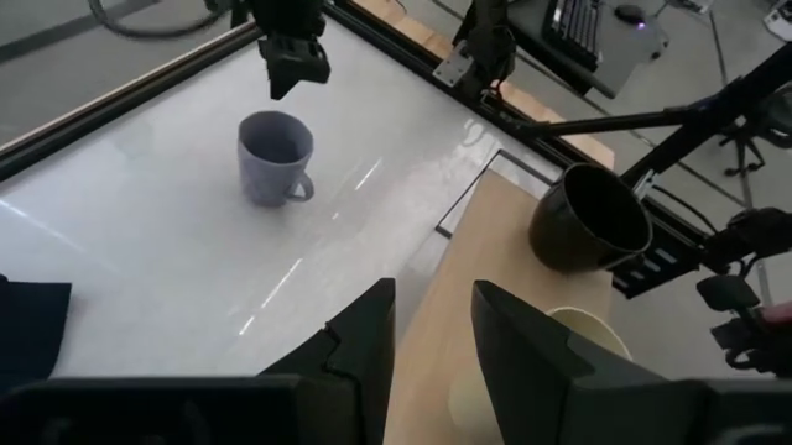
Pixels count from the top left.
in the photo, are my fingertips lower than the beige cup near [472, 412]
no
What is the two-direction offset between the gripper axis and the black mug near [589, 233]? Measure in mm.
174mm to the right, 83mm down
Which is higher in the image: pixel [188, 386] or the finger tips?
the finger tips
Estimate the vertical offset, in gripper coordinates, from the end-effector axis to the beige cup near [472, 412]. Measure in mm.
197mm down
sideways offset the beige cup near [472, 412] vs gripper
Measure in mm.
48mm to the right
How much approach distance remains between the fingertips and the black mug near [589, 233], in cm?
26.9cm
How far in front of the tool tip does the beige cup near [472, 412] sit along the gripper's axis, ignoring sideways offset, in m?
0.157m
